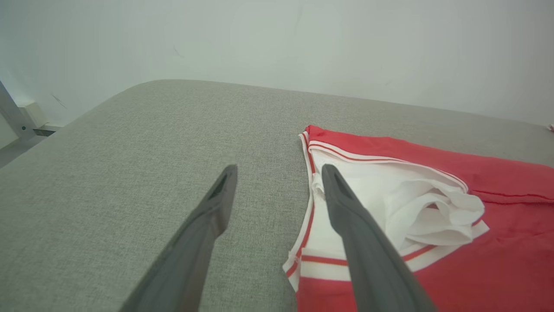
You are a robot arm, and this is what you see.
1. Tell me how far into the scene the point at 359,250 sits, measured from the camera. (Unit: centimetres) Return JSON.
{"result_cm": 6.9}
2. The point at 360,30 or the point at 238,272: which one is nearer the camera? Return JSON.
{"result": "point at 238,272"}
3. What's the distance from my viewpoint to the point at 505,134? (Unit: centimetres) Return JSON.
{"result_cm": 35.0}
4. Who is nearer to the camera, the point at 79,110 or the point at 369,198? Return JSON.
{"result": "point at 369,198"}
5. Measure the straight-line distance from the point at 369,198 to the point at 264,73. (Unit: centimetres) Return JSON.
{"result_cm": 50.8}
